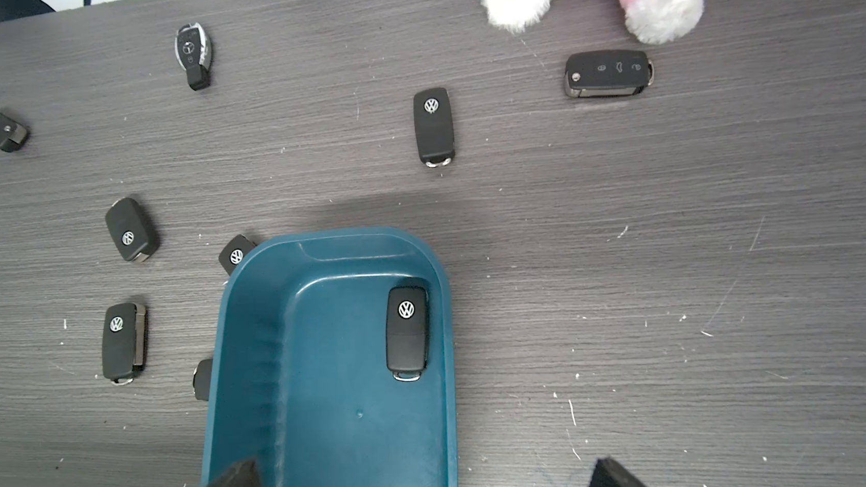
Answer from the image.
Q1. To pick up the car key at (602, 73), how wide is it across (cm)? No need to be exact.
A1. About 4 centimetres.

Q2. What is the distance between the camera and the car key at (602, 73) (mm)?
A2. About 289 millimetres.

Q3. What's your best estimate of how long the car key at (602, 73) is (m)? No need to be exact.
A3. About 0.07 metres.

